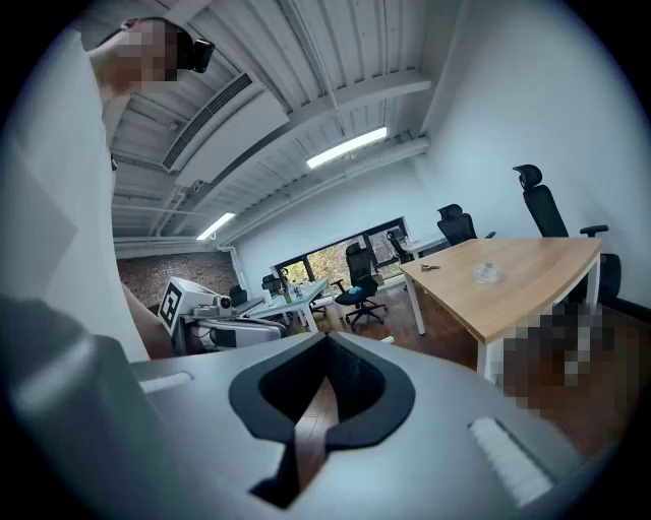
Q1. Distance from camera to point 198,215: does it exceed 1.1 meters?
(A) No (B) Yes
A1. (B)

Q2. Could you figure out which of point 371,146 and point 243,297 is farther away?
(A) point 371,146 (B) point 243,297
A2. (B)

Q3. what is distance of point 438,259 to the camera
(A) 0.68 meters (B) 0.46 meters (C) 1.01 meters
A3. (C)

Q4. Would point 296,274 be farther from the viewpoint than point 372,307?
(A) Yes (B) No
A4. (A)

